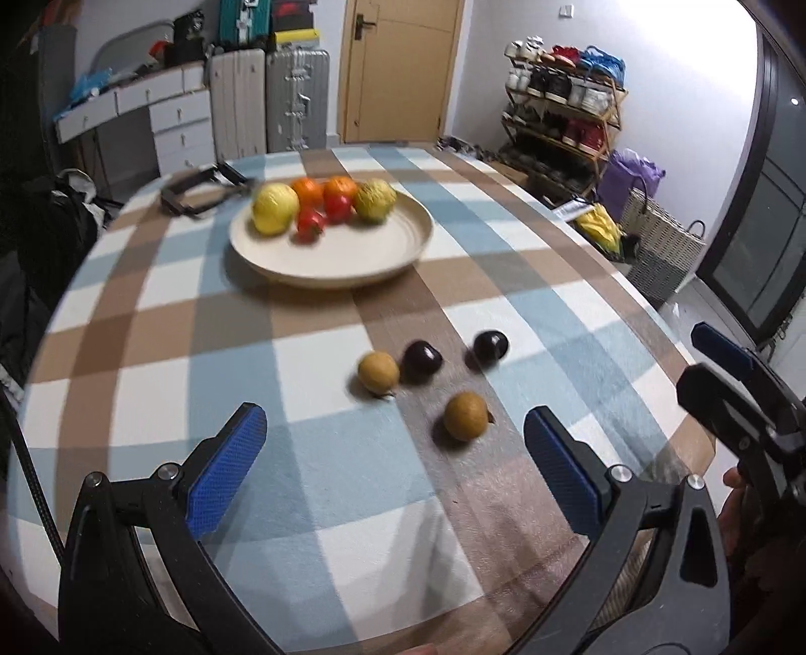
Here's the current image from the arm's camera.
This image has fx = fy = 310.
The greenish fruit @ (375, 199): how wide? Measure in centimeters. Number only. 4.2
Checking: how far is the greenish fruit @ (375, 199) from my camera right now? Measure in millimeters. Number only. 294
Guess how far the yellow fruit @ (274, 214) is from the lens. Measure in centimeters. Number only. 26.7
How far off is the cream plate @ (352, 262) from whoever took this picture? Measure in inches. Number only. 10.7
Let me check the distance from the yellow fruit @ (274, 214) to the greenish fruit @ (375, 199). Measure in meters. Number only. 0.100
